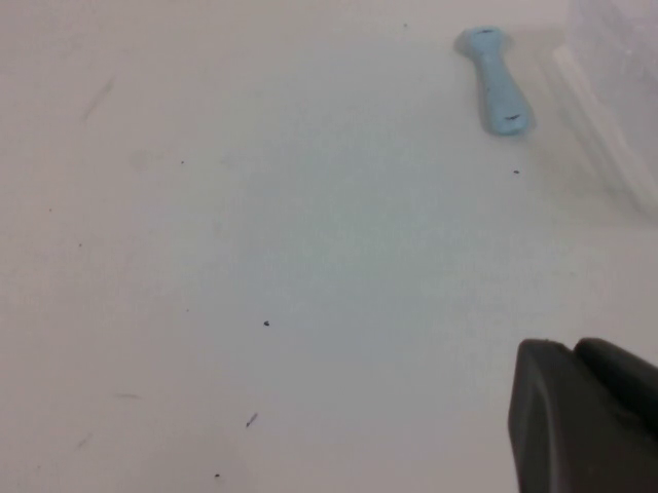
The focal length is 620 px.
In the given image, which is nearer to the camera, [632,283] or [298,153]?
[632,283]

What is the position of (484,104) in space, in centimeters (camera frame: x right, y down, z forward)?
(9.7, -9.5, 39.9)

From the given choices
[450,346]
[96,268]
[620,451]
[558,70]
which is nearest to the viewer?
[620,451]

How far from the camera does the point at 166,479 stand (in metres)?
0.26

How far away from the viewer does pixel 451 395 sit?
0.859 feet

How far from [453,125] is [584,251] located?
0.410ft

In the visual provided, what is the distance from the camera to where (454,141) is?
14.98 inches

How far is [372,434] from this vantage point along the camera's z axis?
0.25 meters

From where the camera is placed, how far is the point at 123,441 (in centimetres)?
26.8

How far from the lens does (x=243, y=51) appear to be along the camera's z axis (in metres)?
0.47

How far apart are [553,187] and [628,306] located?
3.39 inches

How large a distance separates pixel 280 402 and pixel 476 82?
261 millimetres

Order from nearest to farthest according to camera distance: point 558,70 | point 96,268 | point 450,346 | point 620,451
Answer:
point 620,451 → point 450,346 → point 96,268 → point 558,70

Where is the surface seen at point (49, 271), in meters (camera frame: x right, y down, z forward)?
(-0.152, 0.010, 0.341)

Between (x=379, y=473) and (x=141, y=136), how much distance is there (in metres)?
0.28

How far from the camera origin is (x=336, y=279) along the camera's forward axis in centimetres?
31.4

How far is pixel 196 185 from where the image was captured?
0.38 metres

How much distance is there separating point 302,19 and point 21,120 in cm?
22.2

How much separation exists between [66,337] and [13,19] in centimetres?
34.7

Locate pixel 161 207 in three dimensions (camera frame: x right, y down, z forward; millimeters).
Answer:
(-99, -26, 366)

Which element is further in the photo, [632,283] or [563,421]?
[632,283]

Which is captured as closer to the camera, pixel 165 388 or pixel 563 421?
pixel 563 421

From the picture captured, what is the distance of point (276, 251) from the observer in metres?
0.33
